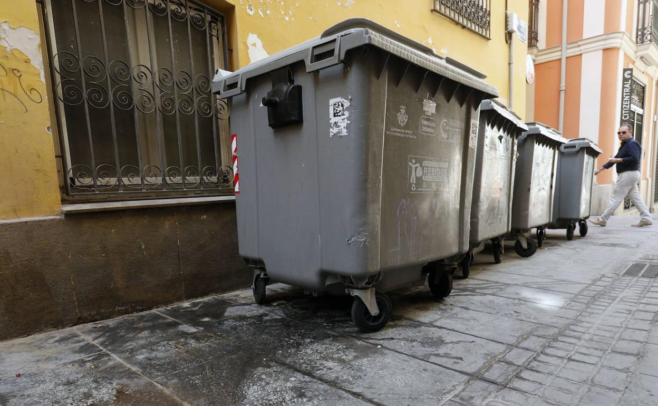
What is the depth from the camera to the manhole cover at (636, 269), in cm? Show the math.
Opposite edges: (622, 275), (646, 263)
True span parallel to the image plane ~ 27.7 cm
Apparent span = sqrt((646 - 622)**2 + (275 - 263)**2) = 27 px
Focal length ~ 360 px
Distance = focal length * true span / apparent span = 360 * 27.7 / 27 = 369.3 cm
